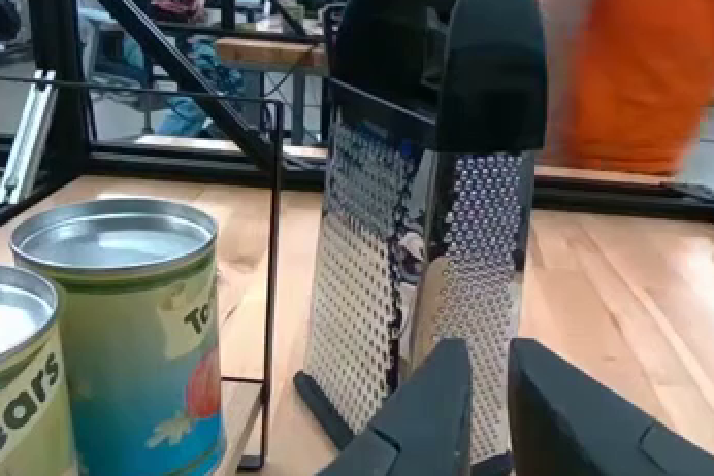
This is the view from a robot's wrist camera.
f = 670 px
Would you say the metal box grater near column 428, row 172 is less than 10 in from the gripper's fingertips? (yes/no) yes
